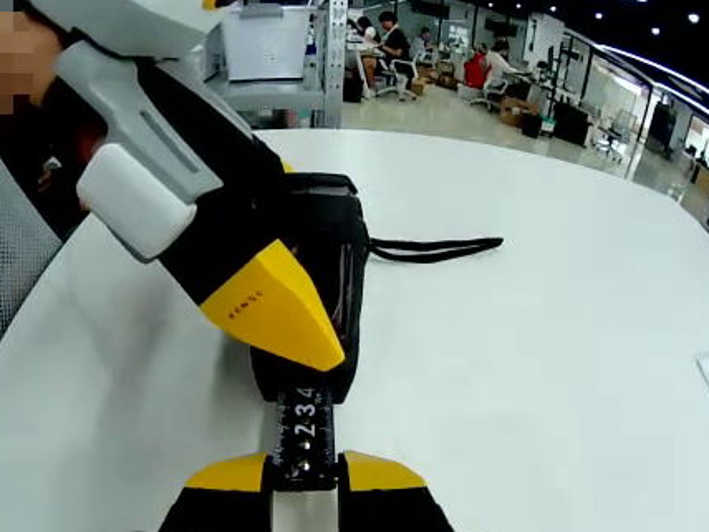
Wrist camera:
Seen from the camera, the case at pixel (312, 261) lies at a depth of 12.2 cm.
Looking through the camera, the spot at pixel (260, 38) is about 88.1 cm away.
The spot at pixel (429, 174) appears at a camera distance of 38.2 cm.
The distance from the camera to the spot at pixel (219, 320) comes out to 10.3 cm.
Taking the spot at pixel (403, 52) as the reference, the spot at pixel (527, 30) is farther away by 64.1 cm.
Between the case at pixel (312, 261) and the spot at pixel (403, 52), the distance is 465.4 cm.
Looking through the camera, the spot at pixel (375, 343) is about 18.8 cm away.
